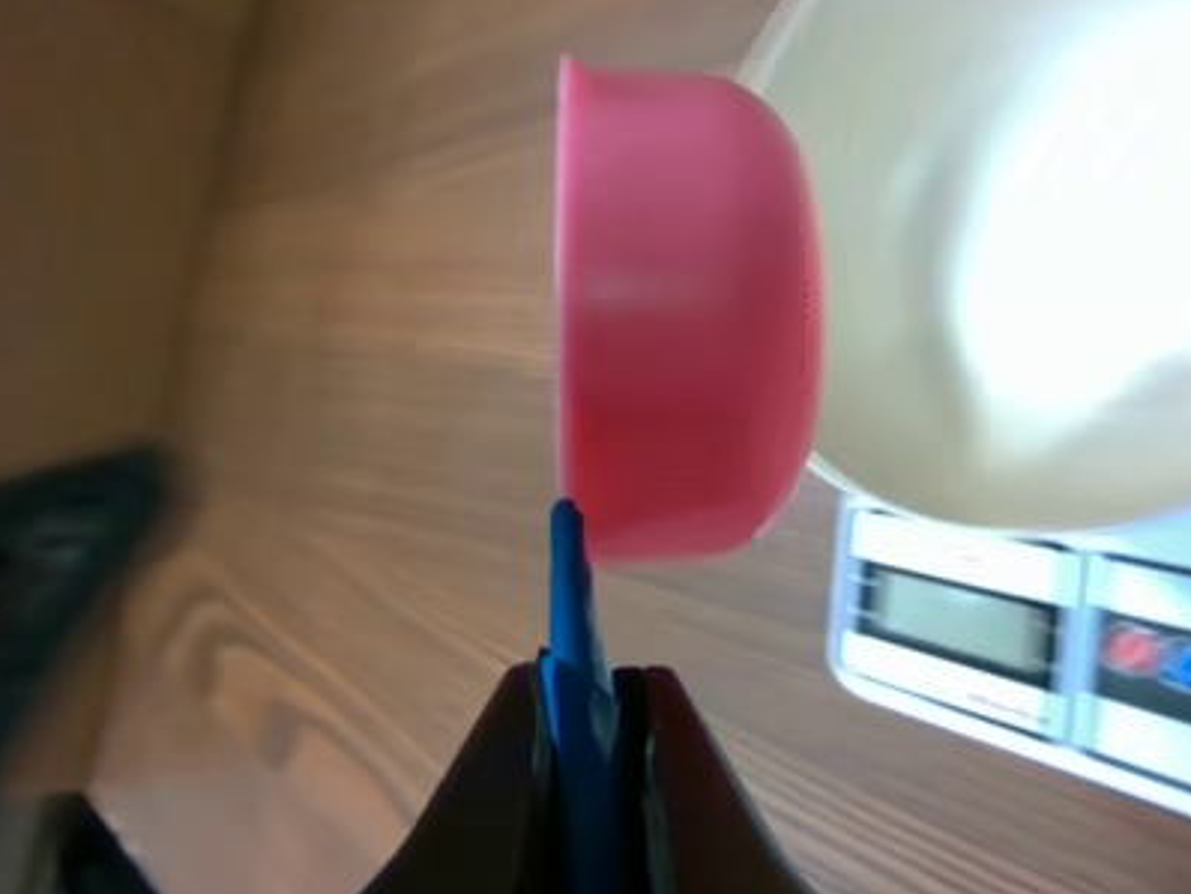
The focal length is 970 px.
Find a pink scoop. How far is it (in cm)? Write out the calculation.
Position in the image: (683, 207)
Edge pixels: (689, 76), (689, 554)
Size in the image = 554 - 76 = 478 px
Actual size: about 5.9 cm
Depth = focal length * actual size / size in the image = 970 * 5.9 / 478 = 12.0 cm
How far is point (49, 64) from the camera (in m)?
0.78
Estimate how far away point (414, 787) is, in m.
0.50
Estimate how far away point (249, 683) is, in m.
0.65
